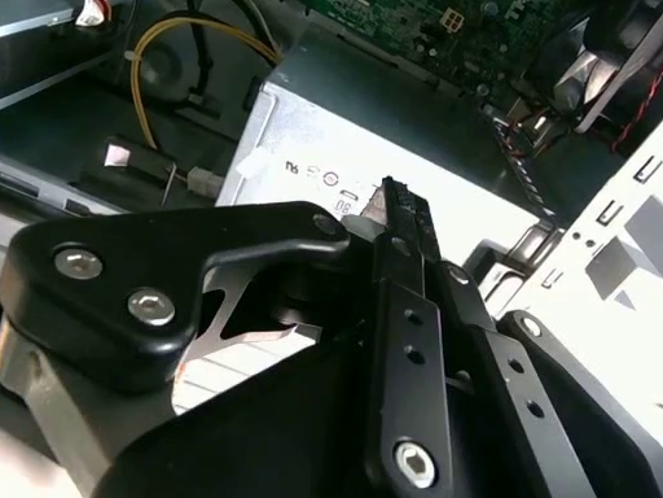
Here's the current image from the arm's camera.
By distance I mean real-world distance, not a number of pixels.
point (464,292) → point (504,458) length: 47 mm
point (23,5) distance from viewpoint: 248 mm
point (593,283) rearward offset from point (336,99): 174 mm
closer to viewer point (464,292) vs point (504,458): point (504,458)
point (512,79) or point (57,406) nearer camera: point (57,406)
